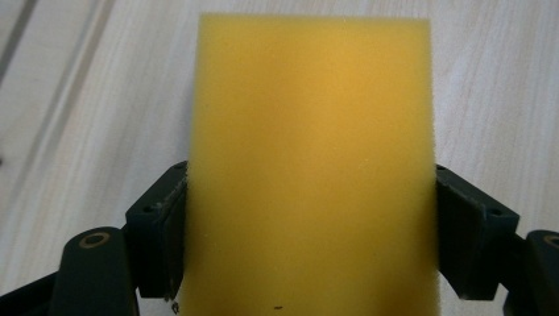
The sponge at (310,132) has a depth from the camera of 74 mm.
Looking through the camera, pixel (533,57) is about 125 mm away.
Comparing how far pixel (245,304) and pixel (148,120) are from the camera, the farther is pixel (148,120).
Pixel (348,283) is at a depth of 72 mm.
